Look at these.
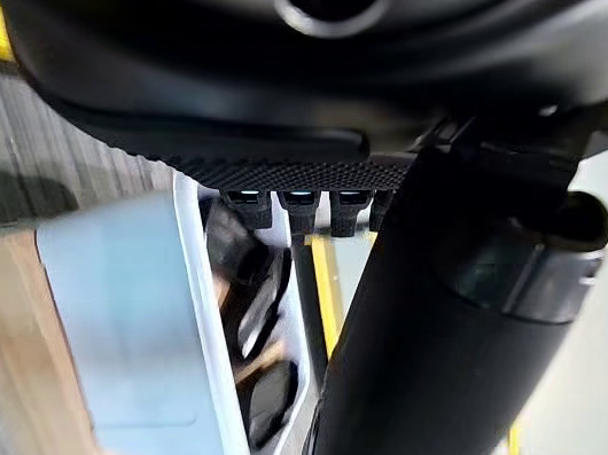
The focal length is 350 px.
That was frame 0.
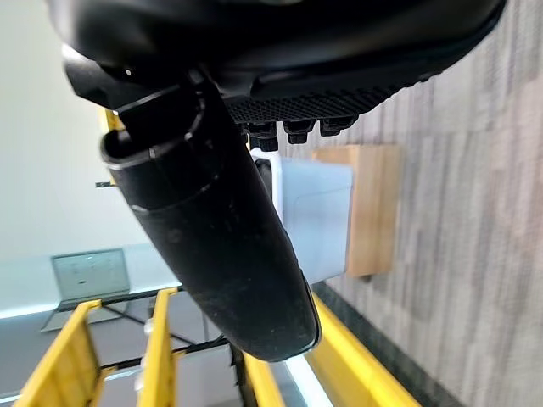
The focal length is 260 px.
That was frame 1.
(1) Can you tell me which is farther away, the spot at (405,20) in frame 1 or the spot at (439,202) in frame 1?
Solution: The spot at (439,202) in frame 1
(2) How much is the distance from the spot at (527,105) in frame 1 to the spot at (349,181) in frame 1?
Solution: 0.459 meters
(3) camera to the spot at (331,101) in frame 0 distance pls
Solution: 0.050 meters
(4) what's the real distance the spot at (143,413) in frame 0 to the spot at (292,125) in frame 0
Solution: 0.616 meters
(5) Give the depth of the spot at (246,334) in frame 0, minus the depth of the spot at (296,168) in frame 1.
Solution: -0.196 meters
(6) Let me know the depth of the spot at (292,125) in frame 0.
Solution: 0.055 meters
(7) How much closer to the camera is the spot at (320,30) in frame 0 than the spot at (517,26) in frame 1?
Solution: 0.507 meters
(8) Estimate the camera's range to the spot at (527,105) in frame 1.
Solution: 0.554 meters
